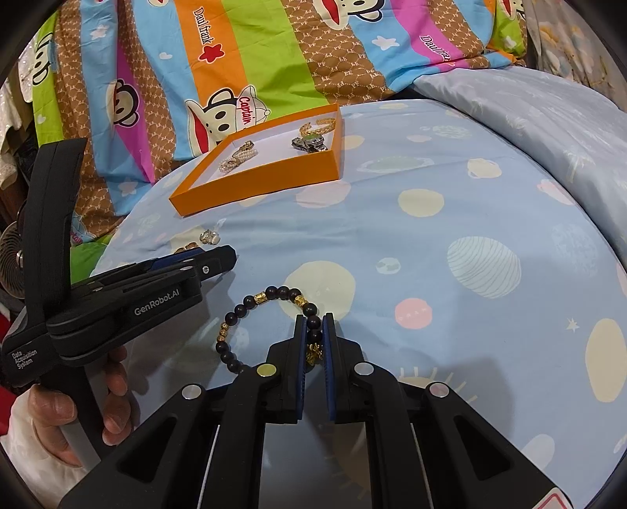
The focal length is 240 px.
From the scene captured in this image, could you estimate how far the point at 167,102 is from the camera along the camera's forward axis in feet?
1.530

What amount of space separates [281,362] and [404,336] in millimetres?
64

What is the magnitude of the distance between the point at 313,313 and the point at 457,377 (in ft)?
0.272

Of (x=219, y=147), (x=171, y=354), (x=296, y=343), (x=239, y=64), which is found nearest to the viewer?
(x=296, y=343)

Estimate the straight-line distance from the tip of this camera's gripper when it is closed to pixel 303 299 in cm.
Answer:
2.0

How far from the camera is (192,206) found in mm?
260

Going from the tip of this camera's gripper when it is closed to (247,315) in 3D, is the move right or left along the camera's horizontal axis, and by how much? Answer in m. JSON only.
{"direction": "left", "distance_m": 0.044}

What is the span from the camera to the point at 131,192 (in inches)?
21.96

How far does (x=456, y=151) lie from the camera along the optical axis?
0.201 m

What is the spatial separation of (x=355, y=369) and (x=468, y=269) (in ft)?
0.313

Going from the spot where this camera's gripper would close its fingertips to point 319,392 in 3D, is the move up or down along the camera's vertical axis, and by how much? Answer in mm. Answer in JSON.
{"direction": "down", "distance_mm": 26}

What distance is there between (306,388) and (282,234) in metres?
0.118

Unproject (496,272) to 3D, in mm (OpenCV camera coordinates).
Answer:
(106, 5, 113)

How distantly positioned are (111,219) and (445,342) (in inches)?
31.59

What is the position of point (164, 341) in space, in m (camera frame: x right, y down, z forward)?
(-0.116, 0.060, 0.154)

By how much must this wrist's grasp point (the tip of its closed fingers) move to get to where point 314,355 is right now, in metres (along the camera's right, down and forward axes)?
(-0.001, 0.009, -0.015)

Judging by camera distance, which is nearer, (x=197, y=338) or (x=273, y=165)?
(x=197, y=338)

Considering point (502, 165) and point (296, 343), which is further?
point (502, 165)

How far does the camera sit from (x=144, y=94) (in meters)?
0.469

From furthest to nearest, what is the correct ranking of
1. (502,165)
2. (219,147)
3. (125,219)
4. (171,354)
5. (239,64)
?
1. (239,64)
2. (125,219)
3. (219,147)
4. (502,165)
5. (171,354)

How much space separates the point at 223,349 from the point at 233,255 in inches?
2.98

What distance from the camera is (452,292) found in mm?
117

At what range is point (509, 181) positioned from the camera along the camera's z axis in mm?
154

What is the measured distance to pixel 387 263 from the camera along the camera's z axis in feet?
0.464

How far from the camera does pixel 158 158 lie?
0.531 metres

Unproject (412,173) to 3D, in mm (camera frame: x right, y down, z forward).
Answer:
(87, -81, 194)

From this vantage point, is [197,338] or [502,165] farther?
[502,165]
